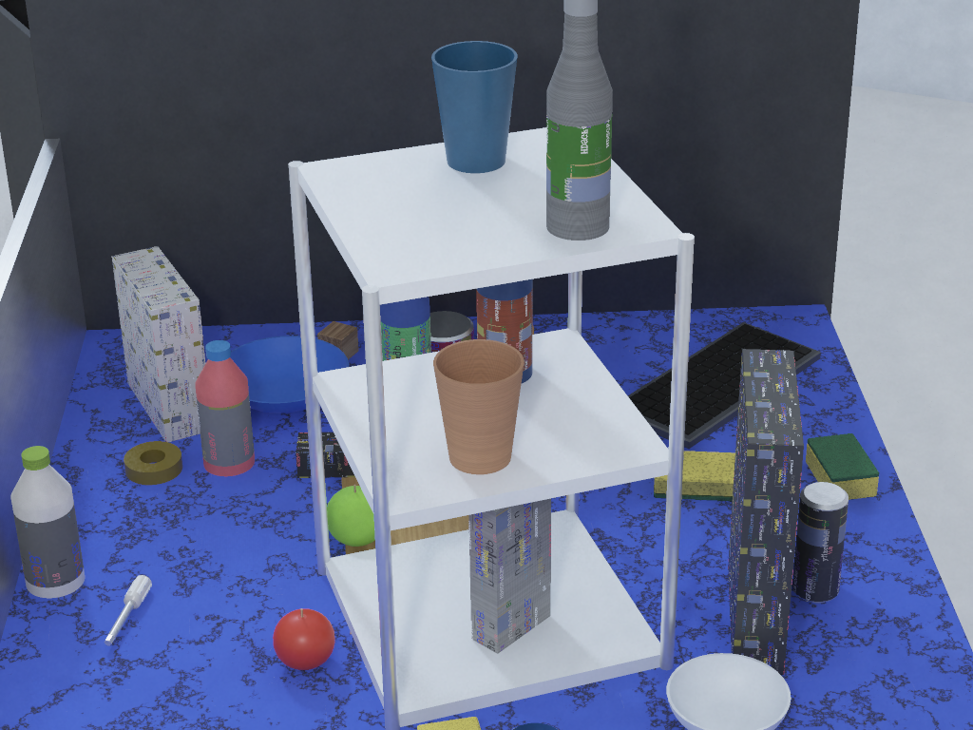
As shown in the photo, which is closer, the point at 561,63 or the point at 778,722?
the point at 561,63

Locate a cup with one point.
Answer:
[475, 103]

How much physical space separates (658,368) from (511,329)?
626 mm

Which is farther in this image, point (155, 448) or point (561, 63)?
point (155, 448)

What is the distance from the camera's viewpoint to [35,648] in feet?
6.758

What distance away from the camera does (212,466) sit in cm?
234.6

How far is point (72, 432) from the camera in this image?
2.441 metres

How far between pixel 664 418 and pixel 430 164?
2.128ft

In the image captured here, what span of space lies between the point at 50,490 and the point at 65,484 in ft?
0.079

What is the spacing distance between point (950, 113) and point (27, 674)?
3.665 m

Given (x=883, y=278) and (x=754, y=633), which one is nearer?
(x=754, y=633)

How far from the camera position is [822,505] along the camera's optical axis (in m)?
2.044

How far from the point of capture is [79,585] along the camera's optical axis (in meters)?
2.153

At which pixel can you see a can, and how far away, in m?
(820, 542), 2.065 m

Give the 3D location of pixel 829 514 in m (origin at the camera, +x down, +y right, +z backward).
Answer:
(0.164, 0.374, -2.045)

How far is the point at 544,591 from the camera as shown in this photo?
6.702ft

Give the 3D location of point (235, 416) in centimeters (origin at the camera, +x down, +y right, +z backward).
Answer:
(6.4, -31.0, -231.0)

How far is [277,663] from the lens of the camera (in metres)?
2.032

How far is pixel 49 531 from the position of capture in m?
2.093
